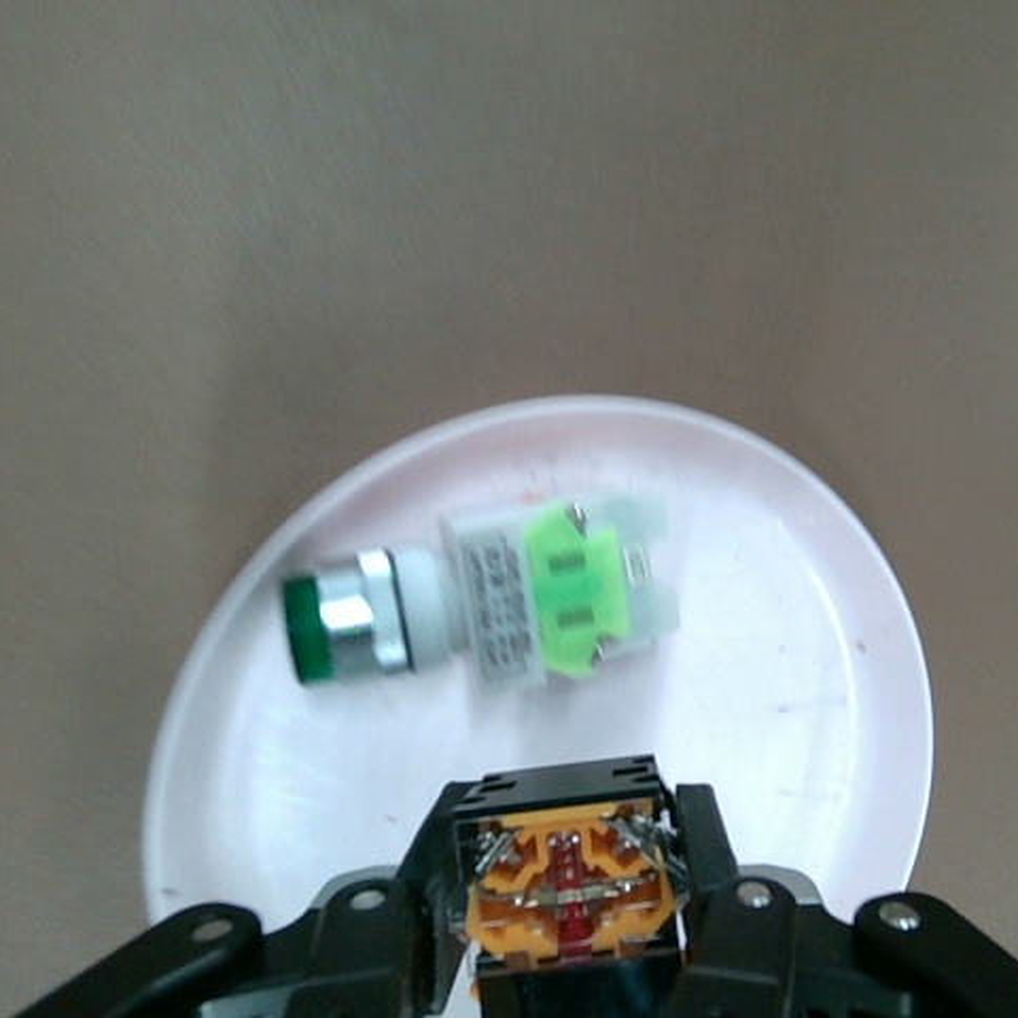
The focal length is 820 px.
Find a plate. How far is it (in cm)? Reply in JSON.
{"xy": [787, 700], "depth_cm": 22.2}
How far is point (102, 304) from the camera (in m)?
0.165
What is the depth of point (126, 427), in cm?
16.8
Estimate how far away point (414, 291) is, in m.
0.185
